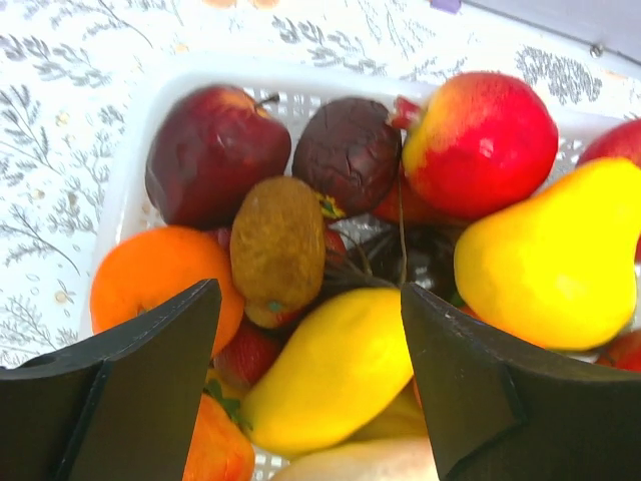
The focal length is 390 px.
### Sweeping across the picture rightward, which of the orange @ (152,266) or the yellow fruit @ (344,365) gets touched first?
the orange

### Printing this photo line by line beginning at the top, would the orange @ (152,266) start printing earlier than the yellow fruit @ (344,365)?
yes

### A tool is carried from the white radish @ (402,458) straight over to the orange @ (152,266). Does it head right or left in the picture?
left

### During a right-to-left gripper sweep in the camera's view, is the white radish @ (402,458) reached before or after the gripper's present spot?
before

